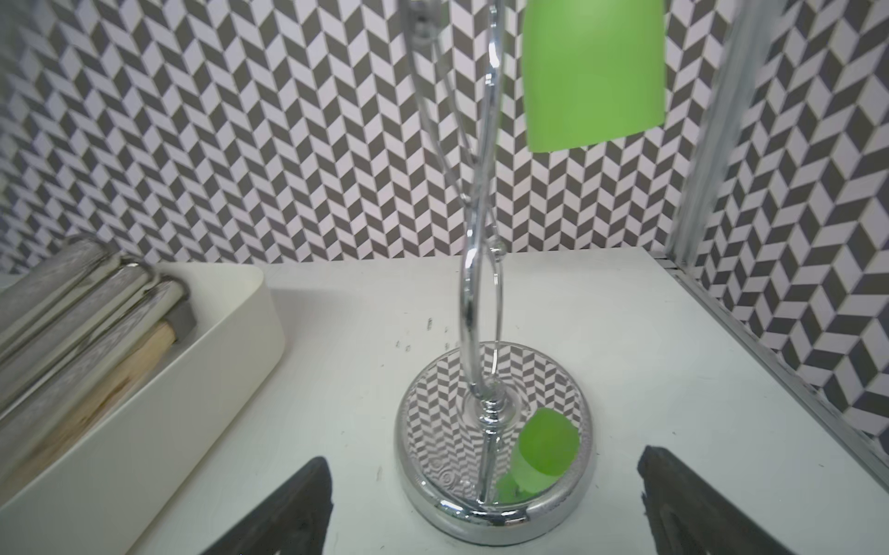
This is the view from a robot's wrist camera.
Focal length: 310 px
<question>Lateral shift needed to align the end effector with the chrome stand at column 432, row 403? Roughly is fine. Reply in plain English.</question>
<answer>It comes to 1 inch left.</answer>
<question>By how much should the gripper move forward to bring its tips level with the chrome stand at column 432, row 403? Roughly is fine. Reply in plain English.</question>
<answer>4 inches or so.</answer>
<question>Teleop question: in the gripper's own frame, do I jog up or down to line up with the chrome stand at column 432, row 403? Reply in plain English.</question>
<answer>You'd move down.</answer>
